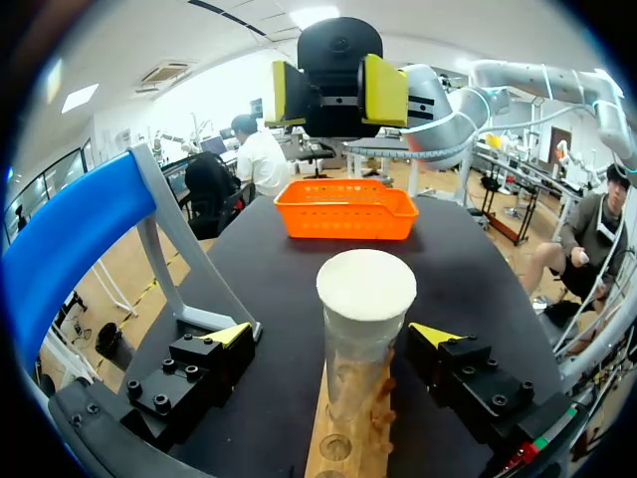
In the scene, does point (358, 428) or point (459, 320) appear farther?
point (459, 320)

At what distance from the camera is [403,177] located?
3249mm

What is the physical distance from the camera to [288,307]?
0.313 m

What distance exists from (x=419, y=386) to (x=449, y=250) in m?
0.300

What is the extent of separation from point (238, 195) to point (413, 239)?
1.047 metres

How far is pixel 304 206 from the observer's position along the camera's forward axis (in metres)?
0.400

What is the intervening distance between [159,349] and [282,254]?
300mm

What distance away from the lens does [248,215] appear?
57.4 cm

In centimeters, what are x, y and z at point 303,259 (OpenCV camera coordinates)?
(-4.9, 1.9, 40.2)

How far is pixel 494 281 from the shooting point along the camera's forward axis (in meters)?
0.314

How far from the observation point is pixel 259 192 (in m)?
1.674

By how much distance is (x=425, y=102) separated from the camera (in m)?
0.113

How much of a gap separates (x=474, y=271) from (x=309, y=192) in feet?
1.411

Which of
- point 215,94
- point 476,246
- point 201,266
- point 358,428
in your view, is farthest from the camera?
point 215,94

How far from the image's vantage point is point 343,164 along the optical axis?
3.649 metres

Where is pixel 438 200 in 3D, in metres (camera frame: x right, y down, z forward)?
(0.354, -0.157, 0.605)

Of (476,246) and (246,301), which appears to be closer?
(246,301)
